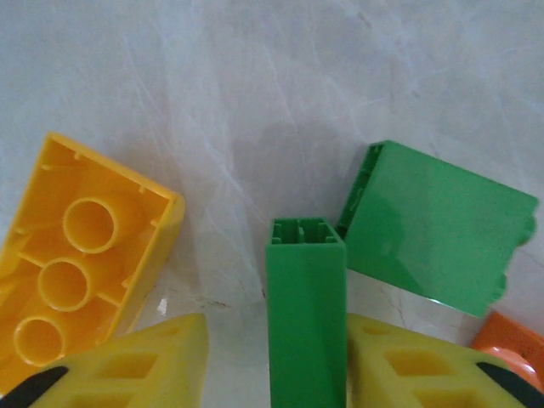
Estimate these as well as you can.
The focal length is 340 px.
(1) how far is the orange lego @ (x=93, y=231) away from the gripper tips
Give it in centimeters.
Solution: 5.3 cm
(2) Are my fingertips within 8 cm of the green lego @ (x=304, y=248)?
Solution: yep
